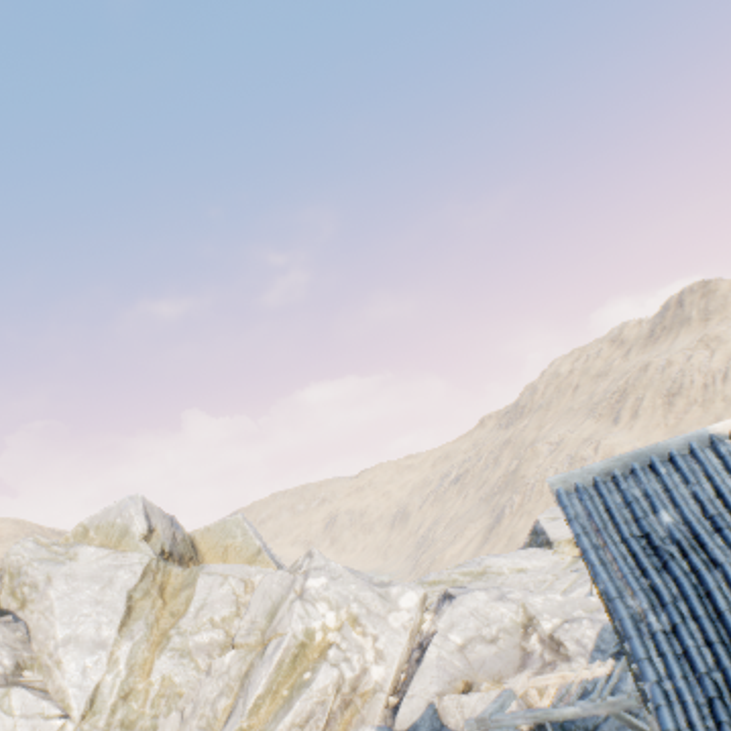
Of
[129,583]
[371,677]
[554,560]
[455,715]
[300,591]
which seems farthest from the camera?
[554,560]

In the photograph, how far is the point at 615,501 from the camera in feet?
22.9

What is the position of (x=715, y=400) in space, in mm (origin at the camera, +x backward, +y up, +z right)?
(-87336, -4979, 41105)

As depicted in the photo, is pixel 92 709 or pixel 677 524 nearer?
pixel 677 524

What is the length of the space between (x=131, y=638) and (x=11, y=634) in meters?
4.95

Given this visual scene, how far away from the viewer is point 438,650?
65.7 ft

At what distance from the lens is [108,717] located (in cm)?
2075

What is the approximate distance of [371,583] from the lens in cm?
2309

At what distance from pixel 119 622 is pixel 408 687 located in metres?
11.6

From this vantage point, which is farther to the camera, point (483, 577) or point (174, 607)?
point (483, 577)

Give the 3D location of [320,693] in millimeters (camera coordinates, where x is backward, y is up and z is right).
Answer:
(-18949, -9956, -1446)

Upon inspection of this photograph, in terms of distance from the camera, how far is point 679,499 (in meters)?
6.68

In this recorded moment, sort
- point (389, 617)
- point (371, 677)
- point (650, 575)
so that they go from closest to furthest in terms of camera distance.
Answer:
point (650, 575) < point (371, 677) < point (389, 617)

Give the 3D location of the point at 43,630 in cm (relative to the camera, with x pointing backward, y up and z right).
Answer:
(-2281, -1035, -1249)

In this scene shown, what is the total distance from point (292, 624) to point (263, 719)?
300 centimetres

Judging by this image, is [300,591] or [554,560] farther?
[554,560]

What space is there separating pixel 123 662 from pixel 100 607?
2.63 metres

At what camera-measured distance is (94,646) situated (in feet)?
73.1

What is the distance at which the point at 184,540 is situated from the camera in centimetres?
3074

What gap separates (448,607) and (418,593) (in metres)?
1.14

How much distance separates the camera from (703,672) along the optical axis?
17.7ft

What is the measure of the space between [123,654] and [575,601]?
1576 centimetres

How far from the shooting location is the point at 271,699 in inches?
766
